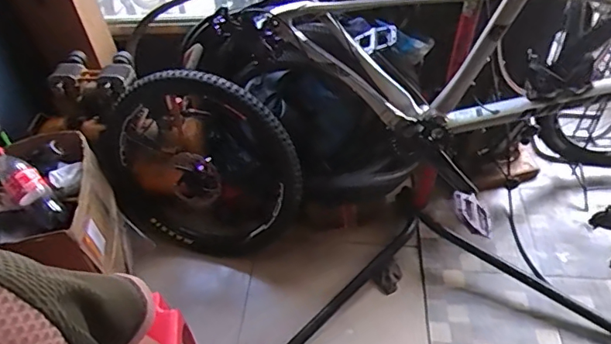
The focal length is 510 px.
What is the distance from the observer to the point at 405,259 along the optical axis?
1761mm

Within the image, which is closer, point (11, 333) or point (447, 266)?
point (11, 333)

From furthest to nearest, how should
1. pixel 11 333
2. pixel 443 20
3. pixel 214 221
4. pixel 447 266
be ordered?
pixel 214 221, pixel 447 266, pixel 443 20, pixel 11 333

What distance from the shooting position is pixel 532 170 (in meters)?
1.95

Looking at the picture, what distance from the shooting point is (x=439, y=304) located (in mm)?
1642

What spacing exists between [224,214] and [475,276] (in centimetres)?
88.8

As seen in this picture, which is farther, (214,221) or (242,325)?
(214,221)

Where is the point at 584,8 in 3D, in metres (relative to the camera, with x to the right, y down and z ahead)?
(1.095, -0.644, 2.018)

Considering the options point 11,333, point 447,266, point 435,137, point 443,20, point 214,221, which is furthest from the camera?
point 214,221

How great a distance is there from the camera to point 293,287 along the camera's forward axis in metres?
1.68

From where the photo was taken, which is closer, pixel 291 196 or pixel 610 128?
pixel 291 196

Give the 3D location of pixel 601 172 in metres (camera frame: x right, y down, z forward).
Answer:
(1.111, 0.001, 1.947)

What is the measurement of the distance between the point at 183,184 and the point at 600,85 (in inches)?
46.41

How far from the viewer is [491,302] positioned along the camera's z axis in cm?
165.5

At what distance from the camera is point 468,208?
110.4 centimetres

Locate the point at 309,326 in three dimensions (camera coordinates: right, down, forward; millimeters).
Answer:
(11, 471, 1570)

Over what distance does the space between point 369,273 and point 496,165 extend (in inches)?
25.01

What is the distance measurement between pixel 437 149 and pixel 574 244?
3.142 feet

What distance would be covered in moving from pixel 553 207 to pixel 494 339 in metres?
0.64

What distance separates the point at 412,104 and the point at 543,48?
0.97 meters

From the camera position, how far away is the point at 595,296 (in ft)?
5.35

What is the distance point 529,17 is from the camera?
171.7cm

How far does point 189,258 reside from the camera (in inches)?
70.39
